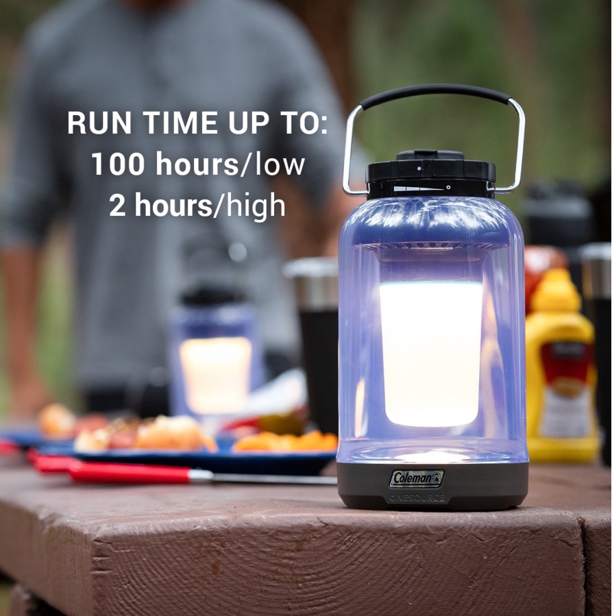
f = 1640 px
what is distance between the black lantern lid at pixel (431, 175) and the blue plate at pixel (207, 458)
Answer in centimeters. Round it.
approximately 33 centimeters
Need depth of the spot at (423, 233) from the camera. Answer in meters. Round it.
approximately 1.09 meters
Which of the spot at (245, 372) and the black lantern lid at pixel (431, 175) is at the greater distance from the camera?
the spot at (245, 372)
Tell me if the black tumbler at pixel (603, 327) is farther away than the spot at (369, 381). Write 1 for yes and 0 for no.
1
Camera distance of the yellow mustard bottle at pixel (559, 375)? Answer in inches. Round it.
approximately 57 inches
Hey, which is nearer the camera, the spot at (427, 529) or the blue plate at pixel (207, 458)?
the spot at (427, 529)
